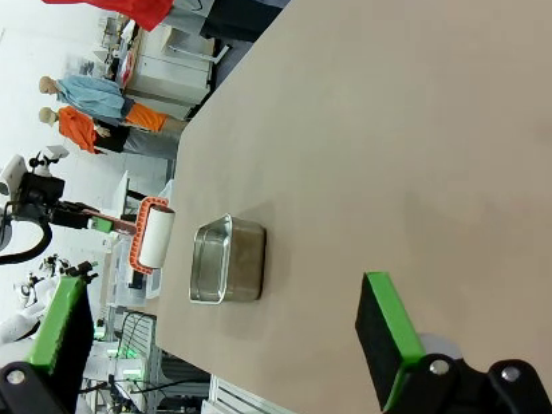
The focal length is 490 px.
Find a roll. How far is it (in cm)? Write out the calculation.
Location: (160, 219)
Opposite edges: (149, 267), (162, 209)
Size in the image = √((162 − 149)² + (267 − 209)²) = 59 px
Physical size ≈ 10.5 cm
Depth = focal length × physical size ÷ size in the image = 490 × 10.5 ÷ 59 = 87.2 cm
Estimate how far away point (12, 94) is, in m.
5.055
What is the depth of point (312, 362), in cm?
48.4
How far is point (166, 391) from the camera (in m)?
1.977
